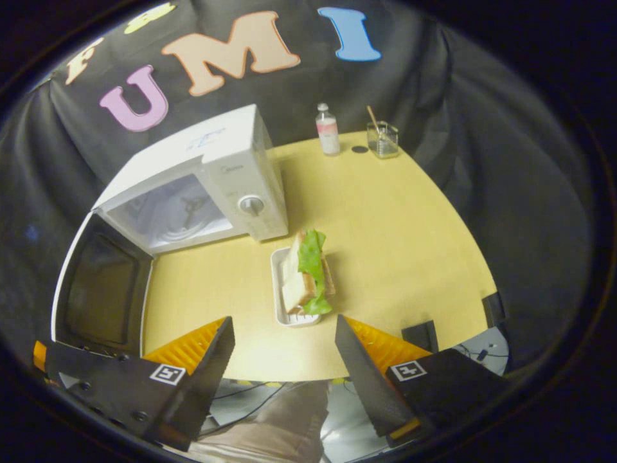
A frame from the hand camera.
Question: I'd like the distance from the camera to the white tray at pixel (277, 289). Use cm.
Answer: Somewhere near 34 centimeters.

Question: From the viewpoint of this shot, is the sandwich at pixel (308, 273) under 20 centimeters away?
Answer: no

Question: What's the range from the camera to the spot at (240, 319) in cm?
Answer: 35 centimeters or so.

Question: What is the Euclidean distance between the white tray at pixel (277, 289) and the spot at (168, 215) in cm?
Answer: 42 centimeters or so.

